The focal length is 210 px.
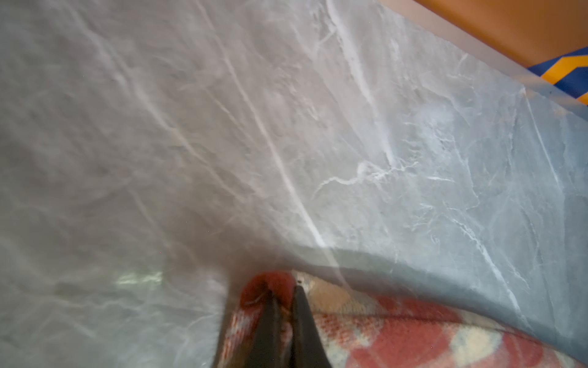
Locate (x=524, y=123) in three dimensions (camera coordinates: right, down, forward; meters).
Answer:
(0.217, -0.049, 0.188)

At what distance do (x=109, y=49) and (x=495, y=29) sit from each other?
0.958ft

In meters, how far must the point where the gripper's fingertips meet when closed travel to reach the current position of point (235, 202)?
0.050

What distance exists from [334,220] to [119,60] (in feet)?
0.432

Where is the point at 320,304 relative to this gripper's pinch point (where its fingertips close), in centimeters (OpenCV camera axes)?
(1.9, 1.0, 1.4)

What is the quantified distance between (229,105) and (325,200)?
7.3cm

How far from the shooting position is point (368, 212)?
135 mm

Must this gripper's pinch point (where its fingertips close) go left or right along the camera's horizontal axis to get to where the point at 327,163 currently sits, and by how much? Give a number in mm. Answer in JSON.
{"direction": "right", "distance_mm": 25}

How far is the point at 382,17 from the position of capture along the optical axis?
0.136m

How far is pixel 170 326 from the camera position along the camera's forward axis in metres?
0.099

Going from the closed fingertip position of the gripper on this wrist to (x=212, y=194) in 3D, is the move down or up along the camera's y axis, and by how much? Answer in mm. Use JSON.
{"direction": "up", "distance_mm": 44}

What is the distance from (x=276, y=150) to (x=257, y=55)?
0.048m

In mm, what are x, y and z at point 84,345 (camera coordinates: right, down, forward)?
(-88, 67, 89)

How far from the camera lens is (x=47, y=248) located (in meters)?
0.085

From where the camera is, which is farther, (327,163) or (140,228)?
(327,163)

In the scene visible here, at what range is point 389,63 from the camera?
138mm

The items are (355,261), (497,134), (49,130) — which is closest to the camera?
(49,130)

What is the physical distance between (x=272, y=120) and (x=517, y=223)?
24.0cm

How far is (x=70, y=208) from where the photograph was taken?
87 millimetres

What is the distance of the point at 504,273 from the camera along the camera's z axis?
0.182 meters

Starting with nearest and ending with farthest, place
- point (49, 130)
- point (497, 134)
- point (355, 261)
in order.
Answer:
point (49, 130) < point (355, 261) < point (497, 134)

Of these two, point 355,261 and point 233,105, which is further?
point 355,261

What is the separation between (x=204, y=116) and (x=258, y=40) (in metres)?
0.049

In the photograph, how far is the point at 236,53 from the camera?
107 mm

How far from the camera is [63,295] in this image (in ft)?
0.284

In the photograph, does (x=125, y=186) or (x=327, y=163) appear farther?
(x=327, y=163)

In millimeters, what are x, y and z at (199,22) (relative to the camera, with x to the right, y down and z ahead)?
(-43, -73, 101)
